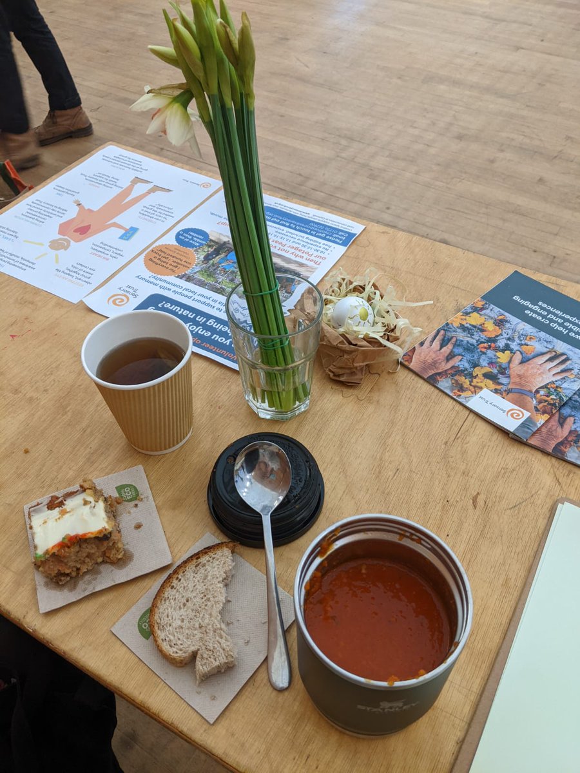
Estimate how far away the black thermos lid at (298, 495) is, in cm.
59.3
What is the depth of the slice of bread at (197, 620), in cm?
54.2
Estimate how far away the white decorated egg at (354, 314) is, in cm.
74.7
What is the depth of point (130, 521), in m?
0.588
